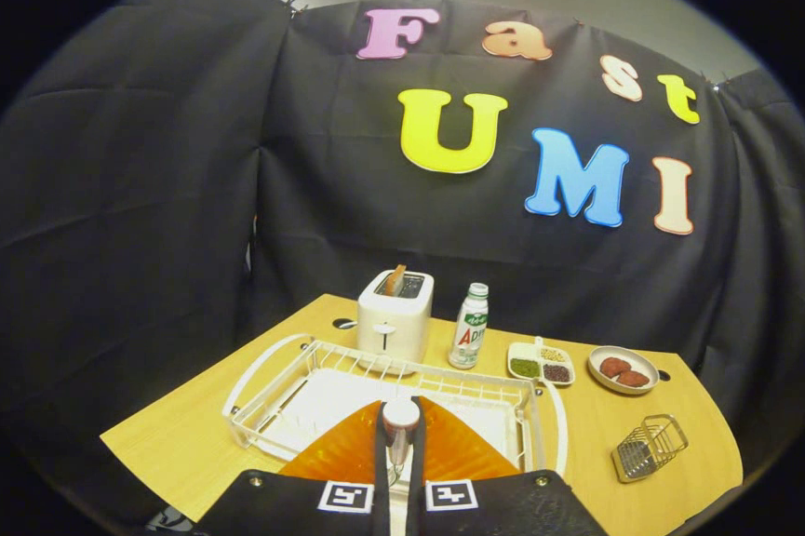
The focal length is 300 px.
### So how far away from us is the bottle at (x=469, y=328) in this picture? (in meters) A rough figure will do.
That's 0.54 meters.

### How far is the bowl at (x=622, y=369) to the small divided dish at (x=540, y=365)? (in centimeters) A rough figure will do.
21 centimeters

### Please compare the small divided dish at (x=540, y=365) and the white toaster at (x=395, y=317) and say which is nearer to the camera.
The white toaster is closer to the camera.

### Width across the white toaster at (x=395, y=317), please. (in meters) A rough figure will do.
I'd say 0.12 meters.

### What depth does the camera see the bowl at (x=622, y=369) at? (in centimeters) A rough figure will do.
I'd estimate 53 centimeters.

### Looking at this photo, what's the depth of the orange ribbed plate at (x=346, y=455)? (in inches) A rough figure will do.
I'd say 4 inches.

